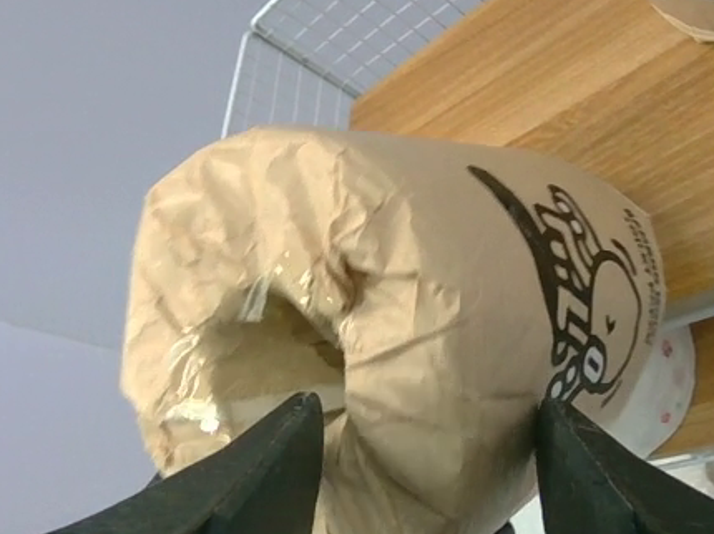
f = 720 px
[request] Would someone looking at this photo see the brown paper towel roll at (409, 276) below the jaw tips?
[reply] no
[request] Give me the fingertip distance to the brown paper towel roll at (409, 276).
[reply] 3.5 centimeters
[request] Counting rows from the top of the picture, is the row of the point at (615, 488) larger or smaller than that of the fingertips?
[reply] larger
